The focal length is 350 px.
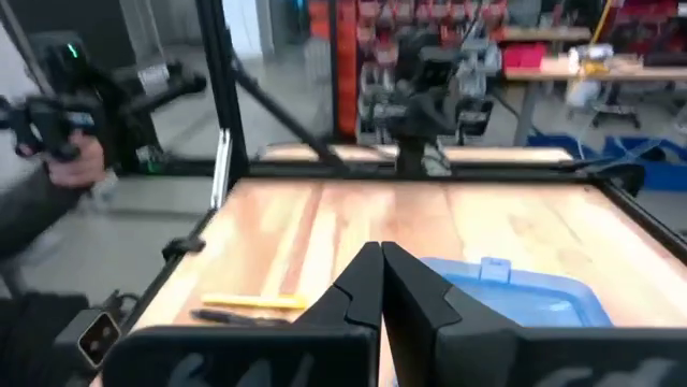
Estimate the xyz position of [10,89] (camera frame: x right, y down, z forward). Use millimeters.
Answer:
(-1866, -588, 1923)

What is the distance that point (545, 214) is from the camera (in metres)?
0.611

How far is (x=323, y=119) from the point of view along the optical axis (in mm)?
2890

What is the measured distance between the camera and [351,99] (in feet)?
8.707

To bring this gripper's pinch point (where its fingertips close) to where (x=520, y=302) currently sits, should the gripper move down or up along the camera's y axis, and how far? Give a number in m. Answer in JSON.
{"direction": "down", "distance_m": 0.116}

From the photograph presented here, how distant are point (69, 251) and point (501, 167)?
220.6 centimetres

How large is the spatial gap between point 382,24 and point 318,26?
58.5cm

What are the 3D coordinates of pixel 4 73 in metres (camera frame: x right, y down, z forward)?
(-1.870, -0.668, 1.899)

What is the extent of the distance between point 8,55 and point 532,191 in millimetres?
2684

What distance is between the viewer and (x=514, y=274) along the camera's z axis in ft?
1.504

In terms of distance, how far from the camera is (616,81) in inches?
81.84

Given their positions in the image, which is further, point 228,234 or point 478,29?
point 478,29

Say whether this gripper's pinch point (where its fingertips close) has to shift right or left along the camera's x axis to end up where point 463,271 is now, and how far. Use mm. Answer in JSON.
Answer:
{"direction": "right", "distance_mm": 148}

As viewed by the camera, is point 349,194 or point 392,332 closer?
point 392,332

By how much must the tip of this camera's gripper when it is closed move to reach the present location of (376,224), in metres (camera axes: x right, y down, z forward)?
(0.042, 0.030, 0.482)

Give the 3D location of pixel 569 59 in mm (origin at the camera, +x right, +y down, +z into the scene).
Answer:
(1482, -897, 2278)

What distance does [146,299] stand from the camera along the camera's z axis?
0.451 meters

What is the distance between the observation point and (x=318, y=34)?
260.0cm

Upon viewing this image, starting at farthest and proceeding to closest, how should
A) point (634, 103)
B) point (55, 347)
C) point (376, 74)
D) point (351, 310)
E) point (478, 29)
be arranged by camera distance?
point (634, 103)
point (376, 74)
point (478, 29)
point (55, 347)
point (351, 310)

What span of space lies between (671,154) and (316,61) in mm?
2645

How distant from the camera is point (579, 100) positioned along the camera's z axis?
10.403ft

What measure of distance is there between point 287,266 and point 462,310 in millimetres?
462

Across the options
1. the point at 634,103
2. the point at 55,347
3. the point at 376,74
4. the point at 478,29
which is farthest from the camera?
the point at 634,103

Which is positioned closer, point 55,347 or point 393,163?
point 55,347

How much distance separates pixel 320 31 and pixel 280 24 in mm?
2266

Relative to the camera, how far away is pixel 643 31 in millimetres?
2486

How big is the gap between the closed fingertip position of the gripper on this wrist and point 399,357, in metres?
0.035
